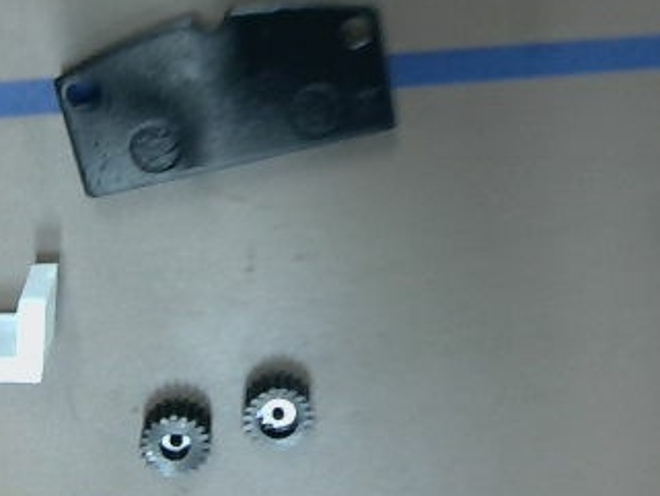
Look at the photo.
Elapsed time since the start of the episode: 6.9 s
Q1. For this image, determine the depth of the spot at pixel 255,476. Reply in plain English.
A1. That's 312 millimeters.

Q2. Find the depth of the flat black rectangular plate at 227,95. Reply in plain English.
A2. I'd estimate 258 millimeters.

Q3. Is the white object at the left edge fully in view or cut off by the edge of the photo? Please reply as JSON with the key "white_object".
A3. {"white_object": "cut off"}

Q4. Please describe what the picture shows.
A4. The picture shows a dark, flat plate with holes lying across a blue stripe, two small metal gears, and part of a white object on a plain greyish-brown surface.

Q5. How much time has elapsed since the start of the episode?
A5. The elapsed time since the start of the episode is 6.9 seconds.

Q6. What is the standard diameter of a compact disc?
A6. 12 centimetres

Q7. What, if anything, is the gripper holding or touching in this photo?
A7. No gripper is visible in the photo, and nothing is seen being held.

